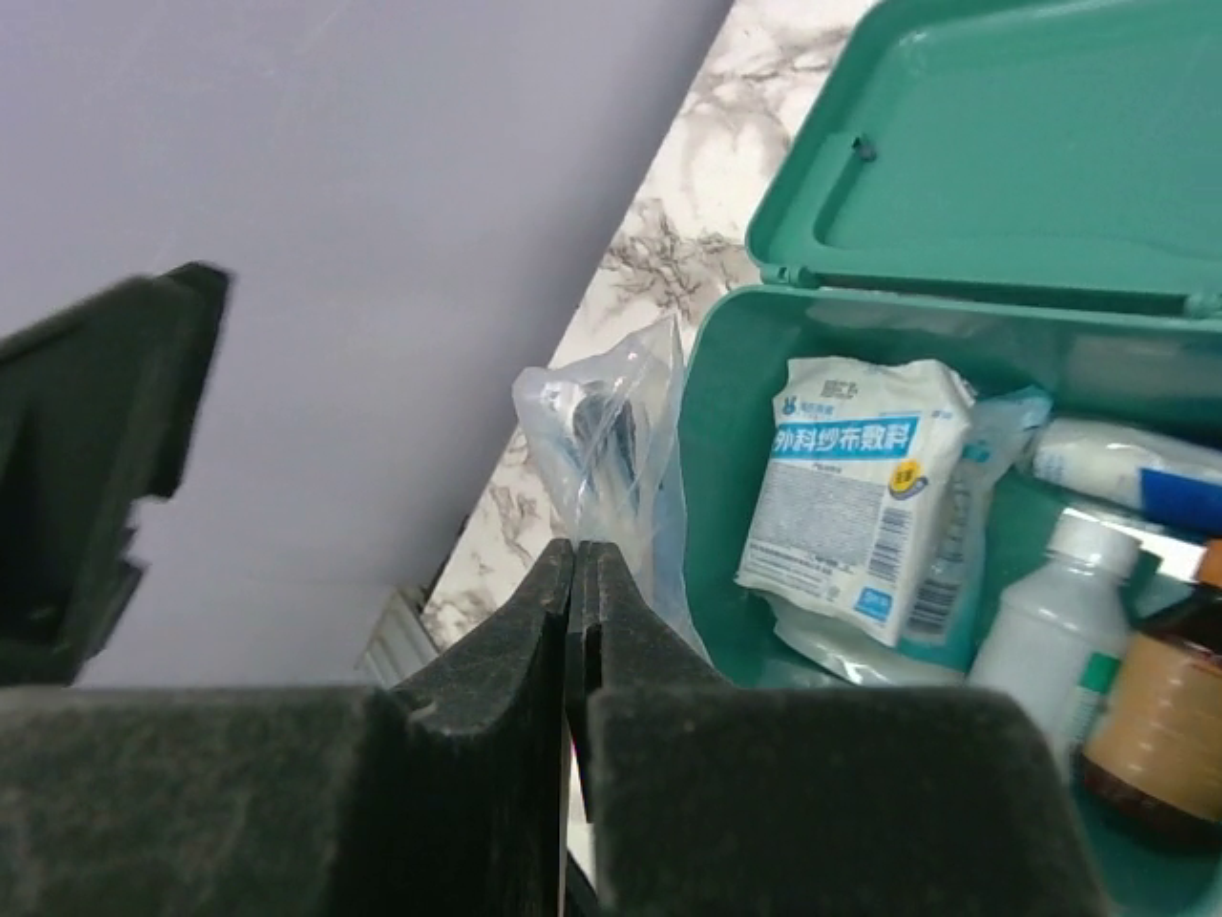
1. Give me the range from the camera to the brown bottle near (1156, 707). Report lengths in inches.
Around 9.7 in.
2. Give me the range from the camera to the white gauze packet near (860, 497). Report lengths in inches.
Around 12.2 in.
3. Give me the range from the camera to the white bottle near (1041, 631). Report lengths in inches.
Around 10.9 in.
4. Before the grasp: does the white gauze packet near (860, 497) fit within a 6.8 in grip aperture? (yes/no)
yes
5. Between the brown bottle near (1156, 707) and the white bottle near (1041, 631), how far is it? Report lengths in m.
Best guess: 0.041 m.
